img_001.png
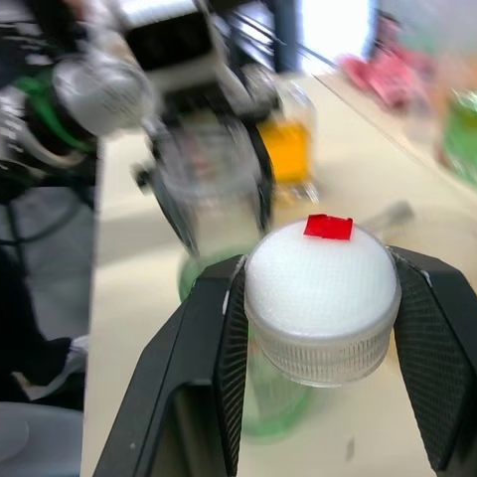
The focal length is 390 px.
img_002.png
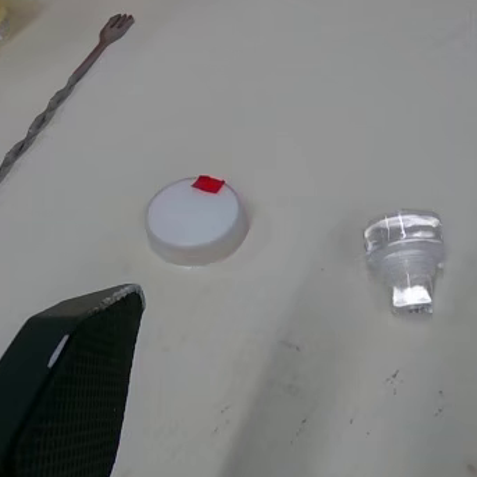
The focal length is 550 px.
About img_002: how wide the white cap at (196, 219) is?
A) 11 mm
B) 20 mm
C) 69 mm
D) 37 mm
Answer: D
